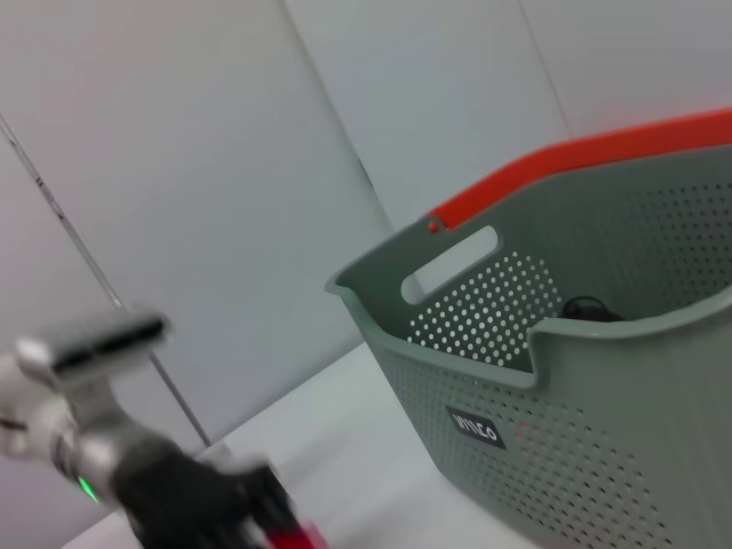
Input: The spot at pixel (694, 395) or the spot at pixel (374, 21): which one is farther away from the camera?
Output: My answer is the spot at pixel (374, 21).
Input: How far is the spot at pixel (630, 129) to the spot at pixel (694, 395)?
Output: They're about 12.7 inches apart.
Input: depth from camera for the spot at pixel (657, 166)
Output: It's roughly 21.1 inches from the lens.
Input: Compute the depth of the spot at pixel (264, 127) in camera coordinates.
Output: Looks like 36.3 inches.
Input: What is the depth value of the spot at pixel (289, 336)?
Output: 37.8 inches or so.
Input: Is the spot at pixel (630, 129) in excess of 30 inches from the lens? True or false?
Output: false
